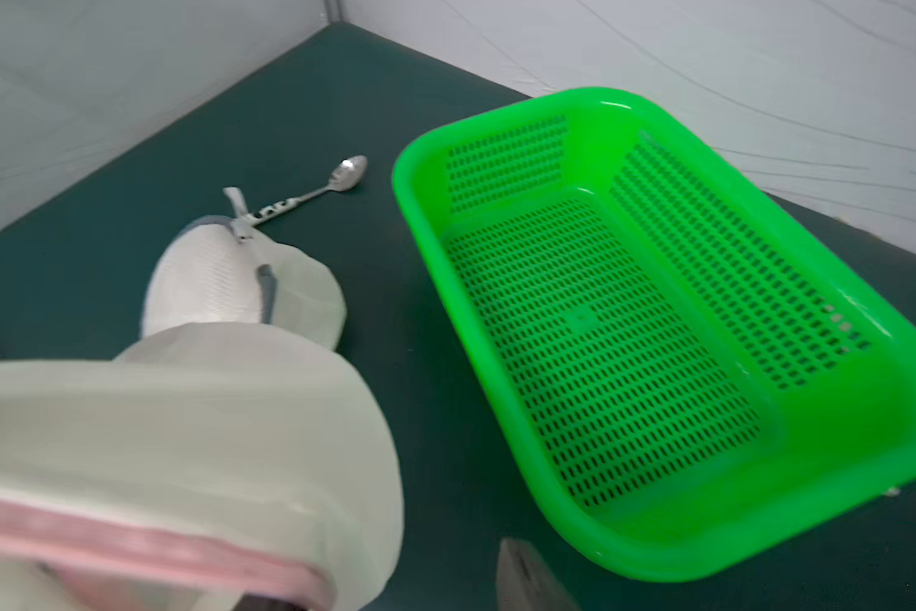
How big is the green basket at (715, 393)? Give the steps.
Physical span ≈ 38.2 cm
Opposite edges: (579, 89), (789, 536)
Span in the image = sqrt((789 - 579)^2 + (536 - 89)^2) = 494 px
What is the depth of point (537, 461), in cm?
25.0
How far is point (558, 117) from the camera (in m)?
0.421
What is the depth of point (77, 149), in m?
0.575
